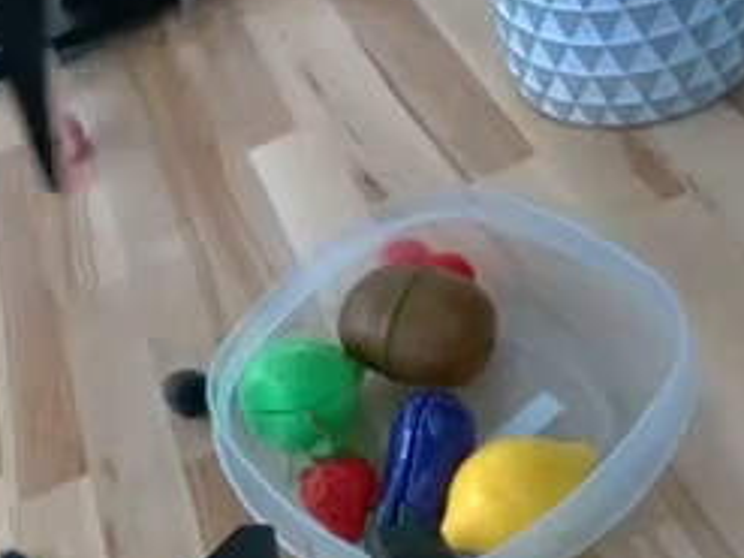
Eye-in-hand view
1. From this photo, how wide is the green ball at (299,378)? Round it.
2 inches
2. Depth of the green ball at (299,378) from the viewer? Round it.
15 inches
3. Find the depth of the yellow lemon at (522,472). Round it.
13 inches
